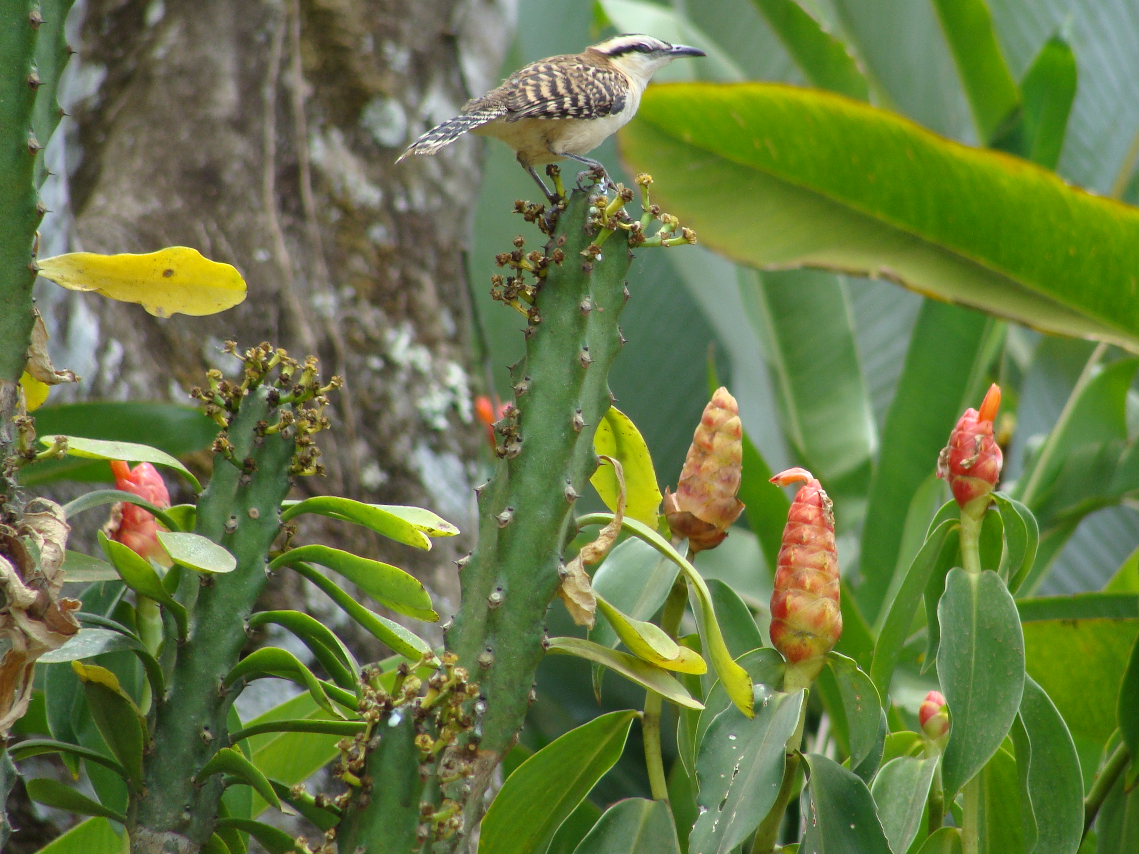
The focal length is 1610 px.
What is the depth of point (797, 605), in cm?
83.8
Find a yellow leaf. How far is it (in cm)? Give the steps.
Pixel: (153, 280)
Endpoints: (38, 267), (245, 288)
Apparent span = sqrt((245 - 38)^2 + (288 - 267)^2) = 208 px
Real span ≈ 10.9 cm
Distance = focal length * real span / apparent span = 1610 * 10.9 / 208 = 84.4 cm
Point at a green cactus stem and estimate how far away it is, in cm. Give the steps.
Pixel: (537, 484)
Endpoints: (467, 822), (587, 196)
Apparent span = sqrt((587 - 467)^2 + (822 - 196)^2) = 637 px
Real span ≈ 32.3 cm
Distance = focal length * real span / apparent span = 1610 * 32.3 / 637 = 81.6 cm
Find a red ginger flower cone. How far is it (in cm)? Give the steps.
Pixel: (805, 582)
Endpoints: (803, 685), (808, 473)
Apparent span = sqrt((808 - 803)^2 + (685 - 473)^2) = 212 px
Real span ≈ 11.1 cm
Distance = focal length * real span / apparent span = 1610 * 11.1 / 212 = 84.3 cm
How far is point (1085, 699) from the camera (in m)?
1.154
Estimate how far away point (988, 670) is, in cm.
83.8
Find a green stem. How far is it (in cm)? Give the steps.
Pixel: (656, 699)
Endpoints: (653, 797), (678, 574)
Apparent span = sqrt((678 - 653)^2 + (797 - 574)^2) = 224 px
Real span ≈ 12.1 cm
Distance = focal length * real span / apparent span = 1610 * 12.1 / 224 = 87.0 cm
